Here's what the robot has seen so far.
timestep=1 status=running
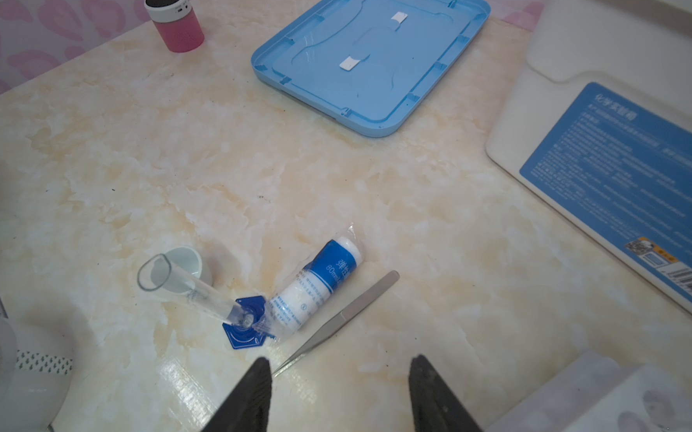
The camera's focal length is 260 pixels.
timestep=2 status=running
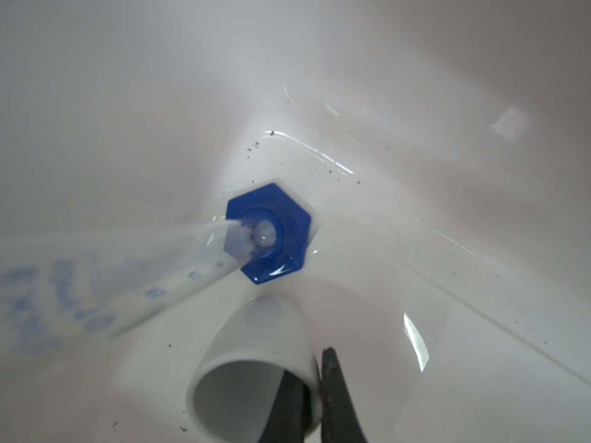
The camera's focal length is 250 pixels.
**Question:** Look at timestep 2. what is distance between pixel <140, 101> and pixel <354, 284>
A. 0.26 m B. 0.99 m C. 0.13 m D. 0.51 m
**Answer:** C

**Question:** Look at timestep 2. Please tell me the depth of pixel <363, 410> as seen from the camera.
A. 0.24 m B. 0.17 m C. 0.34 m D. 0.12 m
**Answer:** D

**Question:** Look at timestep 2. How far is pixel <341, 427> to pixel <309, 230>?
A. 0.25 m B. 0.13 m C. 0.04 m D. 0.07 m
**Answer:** D

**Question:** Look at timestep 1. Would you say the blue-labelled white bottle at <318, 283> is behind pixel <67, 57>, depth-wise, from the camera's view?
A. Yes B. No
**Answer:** B

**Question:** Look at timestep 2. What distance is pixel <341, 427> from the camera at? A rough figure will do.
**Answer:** 0.06 m.

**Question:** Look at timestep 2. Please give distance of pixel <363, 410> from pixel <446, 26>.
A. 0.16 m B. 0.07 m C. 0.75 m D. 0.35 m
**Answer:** A

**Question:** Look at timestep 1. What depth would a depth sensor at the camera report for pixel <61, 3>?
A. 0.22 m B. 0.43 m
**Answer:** B

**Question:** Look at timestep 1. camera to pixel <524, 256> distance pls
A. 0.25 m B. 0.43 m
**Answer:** A

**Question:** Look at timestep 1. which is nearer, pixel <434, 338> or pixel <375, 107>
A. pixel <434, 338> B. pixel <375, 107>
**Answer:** A

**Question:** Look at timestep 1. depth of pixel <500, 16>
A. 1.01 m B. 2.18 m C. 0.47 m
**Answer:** C

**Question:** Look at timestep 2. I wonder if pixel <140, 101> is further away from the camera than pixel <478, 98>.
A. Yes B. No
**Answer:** A

